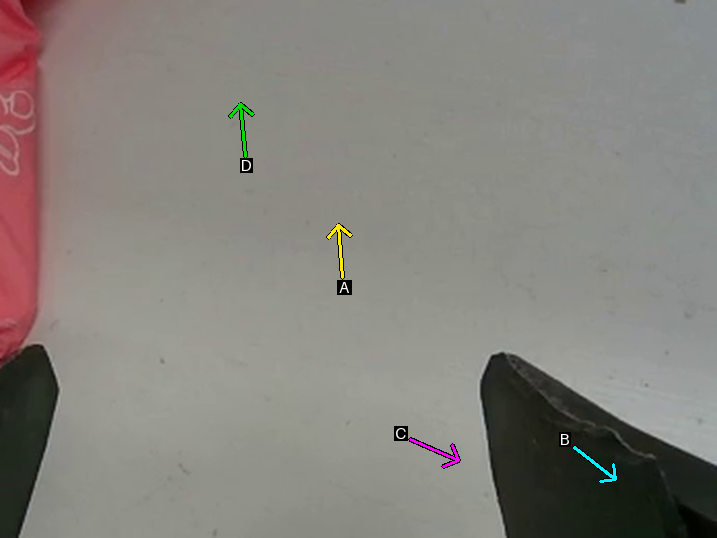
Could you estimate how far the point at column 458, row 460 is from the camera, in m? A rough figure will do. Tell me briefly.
0.33 m from the camera.
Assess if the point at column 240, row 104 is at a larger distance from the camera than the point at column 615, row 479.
Yes
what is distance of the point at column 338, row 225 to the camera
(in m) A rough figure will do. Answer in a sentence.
The point at column 338, row 225 sits about 0.41 m away.
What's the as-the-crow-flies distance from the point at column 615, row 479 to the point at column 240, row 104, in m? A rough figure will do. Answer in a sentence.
It's about 0.40 m.
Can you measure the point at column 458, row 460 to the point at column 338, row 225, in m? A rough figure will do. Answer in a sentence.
That's roughly 0.14 m.
